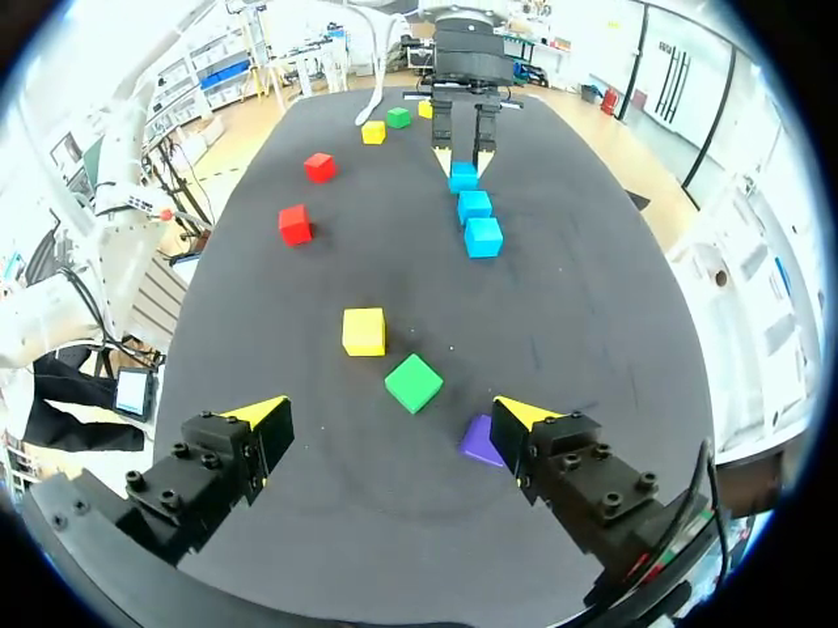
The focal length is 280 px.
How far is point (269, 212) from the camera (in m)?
0.327
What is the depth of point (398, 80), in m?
2.620
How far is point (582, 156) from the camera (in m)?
0.392
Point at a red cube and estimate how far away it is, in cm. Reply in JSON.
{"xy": [295, 225], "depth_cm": 27.2}
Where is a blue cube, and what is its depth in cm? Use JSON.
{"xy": [485, 236], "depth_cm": 25.1}
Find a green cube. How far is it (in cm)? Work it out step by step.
Position in the image: (414, 382)
Opposite edges: (397, 366), (430, 400)
Size in pixels = √((430 - 397)² + (400 - 366)²) = 47 px
Physical size ≈ 3.3 cm
Depth = focal length · physical size / size in pixels = 280 · 3.3 / 47 = 19.7 cm
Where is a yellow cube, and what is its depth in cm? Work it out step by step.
Position in the image: (362, 323)
Opposite edges: (343, 332), (384, 332)
Size in pixels = 384 - 343 = 41 px
Physical size ≈ 3.1 cm
Depth = focal length · physical size / size in pixels = 280 · 3.1 / 41 = 21.2 cm
